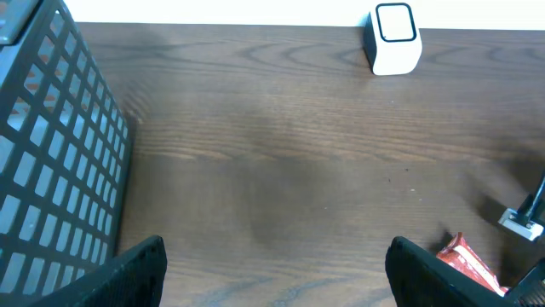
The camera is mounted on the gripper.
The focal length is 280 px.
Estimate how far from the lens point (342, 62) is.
22.6 inches
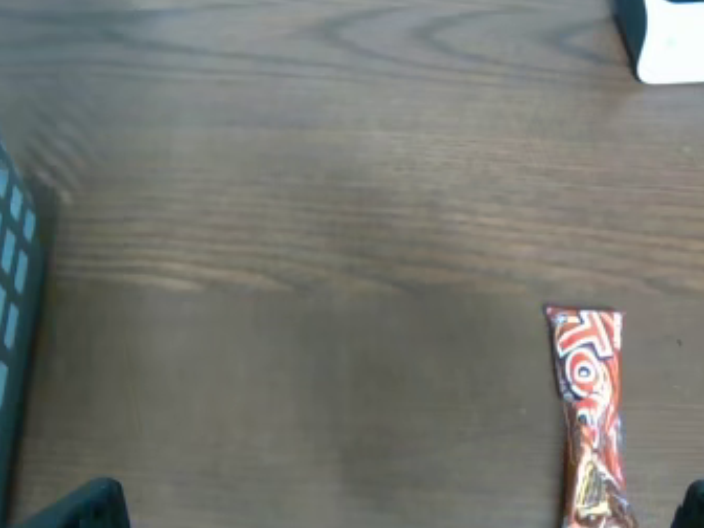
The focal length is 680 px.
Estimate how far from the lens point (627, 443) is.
15.8 inches
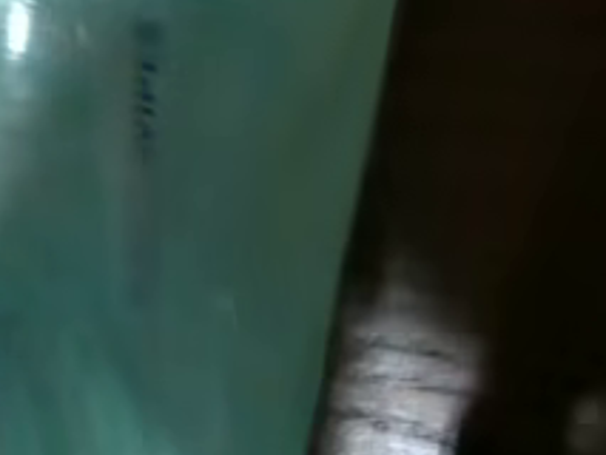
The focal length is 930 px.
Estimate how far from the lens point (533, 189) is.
3.5 inches
